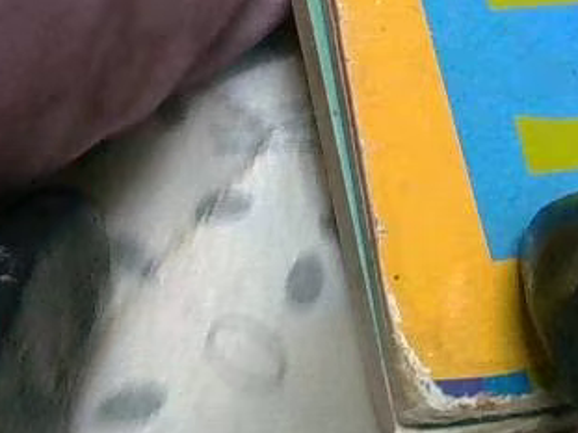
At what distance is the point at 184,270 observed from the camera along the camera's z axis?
11.1 cm

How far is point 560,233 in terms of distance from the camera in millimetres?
89

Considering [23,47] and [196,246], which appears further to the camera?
[196,246]

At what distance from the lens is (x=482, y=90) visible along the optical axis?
4.39 inches

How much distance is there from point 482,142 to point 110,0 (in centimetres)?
5.7

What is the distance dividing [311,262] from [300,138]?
21 mm

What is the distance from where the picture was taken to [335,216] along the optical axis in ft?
0.382

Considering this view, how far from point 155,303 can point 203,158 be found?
2.4 centimetres

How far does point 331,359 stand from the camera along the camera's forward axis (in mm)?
109

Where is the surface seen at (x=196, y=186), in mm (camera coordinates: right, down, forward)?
(-14, -5, 116)

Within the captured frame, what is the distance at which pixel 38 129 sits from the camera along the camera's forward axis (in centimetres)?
7.8

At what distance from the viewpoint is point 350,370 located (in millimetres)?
108

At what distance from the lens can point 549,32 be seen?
117mm

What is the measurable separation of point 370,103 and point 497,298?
32 mm

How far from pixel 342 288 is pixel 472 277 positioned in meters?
0.019

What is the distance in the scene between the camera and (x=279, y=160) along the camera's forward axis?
0.119 meters

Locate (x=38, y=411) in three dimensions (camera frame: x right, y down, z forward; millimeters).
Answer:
(-24, 19, 74)

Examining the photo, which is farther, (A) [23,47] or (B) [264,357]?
(B) [264,357]

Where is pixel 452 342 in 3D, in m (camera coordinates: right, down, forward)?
(0.021, 0.016, 0.100)
